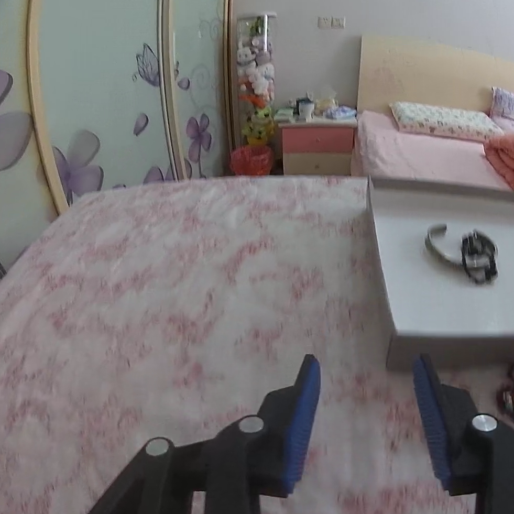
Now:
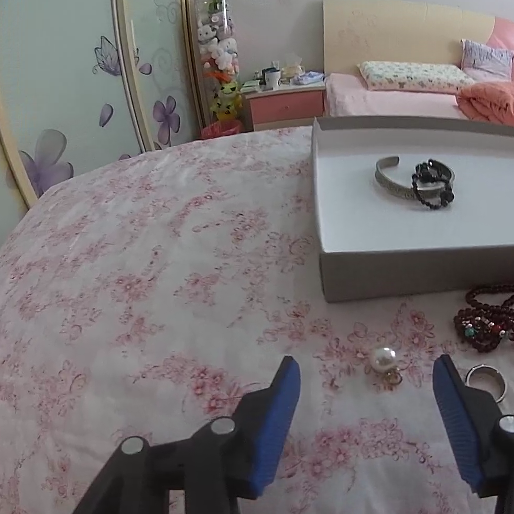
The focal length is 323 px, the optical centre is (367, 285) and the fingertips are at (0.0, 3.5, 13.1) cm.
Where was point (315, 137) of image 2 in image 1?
[371, 199]
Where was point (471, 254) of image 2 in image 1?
out of view
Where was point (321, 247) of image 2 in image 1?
[393, 327]
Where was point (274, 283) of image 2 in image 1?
[336, 347]
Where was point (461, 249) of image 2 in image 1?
[512, 335]
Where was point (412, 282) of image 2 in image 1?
[462, 358]
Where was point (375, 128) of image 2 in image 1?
[423, 193]
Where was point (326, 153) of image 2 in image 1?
[378, 214]
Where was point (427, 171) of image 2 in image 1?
[473, 245]
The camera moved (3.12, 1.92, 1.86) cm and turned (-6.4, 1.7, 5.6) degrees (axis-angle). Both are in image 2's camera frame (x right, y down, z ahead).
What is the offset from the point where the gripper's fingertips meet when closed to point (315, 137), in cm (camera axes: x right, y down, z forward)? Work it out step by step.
In image 1: (371, 199)
Lens distortion: too large to triangulate
Depth ≈ 26.6 cm
Right of the camera ≈ -4.7 cm
Down from the camera ≈ -13.4 cm
Offset = (right, down, depth) - fingertips = (-4.7, -13.4, 26.6) - (0.0, 3.5, 13.1) = (-4.7, -16.9, 13.5) cm
If I closed now, would that point be between the fingertips? no
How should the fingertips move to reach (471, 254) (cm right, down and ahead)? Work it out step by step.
In image 1: out of view, so can't triangulate
Depth ≈ 15.7 cm
Right of the camera ≈ 5.2 cm
Down from the camera ≈ -1.6 cm
Offset = (right, down, depth) - fingertips = (5.2, -1.6, 15.7) - (0.0, 3.5, 13.1) = (5.2, -5.1, 2.6) cm
If I closed now, would that point be between the fingertips? no
